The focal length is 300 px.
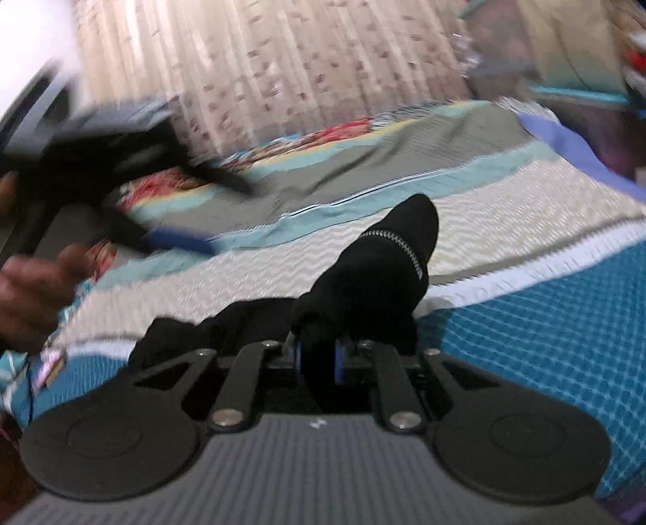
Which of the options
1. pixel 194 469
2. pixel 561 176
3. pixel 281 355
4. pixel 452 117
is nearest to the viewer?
pixel 194 469

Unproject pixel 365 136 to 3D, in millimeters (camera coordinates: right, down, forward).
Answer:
(144, -364, 821)

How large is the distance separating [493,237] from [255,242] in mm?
512

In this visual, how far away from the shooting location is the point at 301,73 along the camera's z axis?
1191 millimetres

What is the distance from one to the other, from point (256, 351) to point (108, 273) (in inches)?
44.18

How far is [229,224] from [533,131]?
0.784 meters

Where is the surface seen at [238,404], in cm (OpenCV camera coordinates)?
(-1.7, 3.2, 6.1)

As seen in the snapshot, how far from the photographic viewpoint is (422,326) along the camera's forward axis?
0.276 metres

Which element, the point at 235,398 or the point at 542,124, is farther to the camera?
the point at 542,124

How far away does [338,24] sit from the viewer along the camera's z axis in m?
1.021

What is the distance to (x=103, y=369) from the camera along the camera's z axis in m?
0.426

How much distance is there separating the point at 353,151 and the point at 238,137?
0.879 metres

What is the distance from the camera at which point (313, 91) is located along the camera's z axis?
1233 millimetres

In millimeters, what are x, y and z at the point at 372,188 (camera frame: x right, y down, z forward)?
(122, -156, 625)

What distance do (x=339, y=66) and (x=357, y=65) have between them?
0.083 metres

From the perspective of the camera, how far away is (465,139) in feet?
1.868

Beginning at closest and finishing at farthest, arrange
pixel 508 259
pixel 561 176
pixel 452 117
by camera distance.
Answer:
1. pixel 508 259
2. pixel 561 176
3. pixel 452 117

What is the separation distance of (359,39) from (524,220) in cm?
114.7

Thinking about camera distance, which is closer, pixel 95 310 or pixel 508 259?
pixel 508 259

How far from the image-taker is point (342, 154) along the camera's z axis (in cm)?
76.8

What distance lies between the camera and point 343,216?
24.44 inches

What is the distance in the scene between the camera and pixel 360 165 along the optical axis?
0.687 m

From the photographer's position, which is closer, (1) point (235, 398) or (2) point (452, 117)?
(1) point (235, 398)
